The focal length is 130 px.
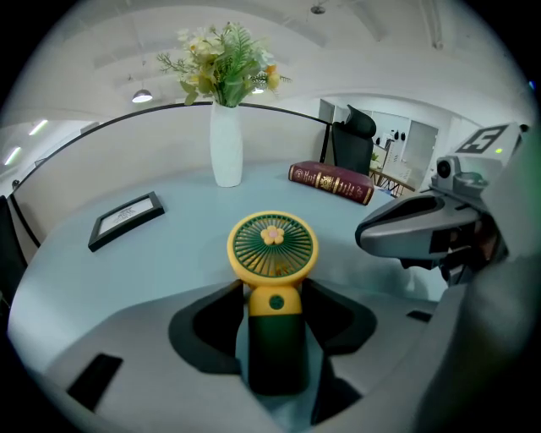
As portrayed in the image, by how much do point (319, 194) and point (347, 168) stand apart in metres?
0.66

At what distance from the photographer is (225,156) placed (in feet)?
0.82

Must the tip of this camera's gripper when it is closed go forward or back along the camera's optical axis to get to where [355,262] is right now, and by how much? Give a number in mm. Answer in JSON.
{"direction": "forward", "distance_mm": 26}

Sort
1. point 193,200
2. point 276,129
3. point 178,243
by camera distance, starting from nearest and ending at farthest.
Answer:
point 178,243 < point 193,200 < point 276,129

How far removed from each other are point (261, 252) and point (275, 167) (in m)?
0.45

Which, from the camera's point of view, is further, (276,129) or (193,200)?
(276,129)

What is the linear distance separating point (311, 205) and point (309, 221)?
0.06m

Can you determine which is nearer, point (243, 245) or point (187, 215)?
point (243, 245)

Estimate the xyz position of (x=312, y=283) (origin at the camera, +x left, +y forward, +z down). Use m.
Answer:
(-0.035, 0.098, 0.056)

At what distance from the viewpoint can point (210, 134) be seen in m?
0.23

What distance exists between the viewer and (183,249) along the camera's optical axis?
136 mm

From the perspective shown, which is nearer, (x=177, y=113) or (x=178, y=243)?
(x=178, y=243)

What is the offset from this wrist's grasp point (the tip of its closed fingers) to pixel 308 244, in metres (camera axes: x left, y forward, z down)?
(-0.027, 0.006, -0.028)

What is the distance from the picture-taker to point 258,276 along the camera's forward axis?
10.0 cm

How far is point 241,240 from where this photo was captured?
118mm

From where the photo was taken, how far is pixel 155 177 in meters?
0.37

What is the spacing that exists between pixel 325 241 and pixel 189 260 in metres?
0.17

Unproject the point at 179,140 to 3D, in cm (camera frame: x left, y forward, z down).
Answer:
(32.9, 35.7, -27.5)

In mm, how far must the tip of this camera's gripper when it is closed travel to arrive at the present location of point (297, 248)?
30

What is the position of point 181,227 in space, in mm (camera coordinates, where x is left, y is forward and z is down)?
(137, 169, 14)

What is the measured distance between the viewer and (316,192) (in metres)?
0.30

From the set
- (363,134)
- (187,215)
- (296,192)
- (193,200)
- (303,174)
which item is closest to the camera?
(187,215)

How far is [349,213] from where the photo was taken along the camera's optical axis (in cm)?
23.3

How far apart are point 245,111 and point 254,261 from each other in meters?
0.57

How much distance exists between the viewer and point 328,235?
175mm

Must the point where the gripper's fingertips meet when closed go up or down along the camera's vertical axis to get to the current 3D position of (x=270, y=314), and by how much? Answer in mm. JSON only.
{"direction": "down", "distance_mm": 23}

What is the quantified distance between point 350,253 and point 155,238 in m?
0.27
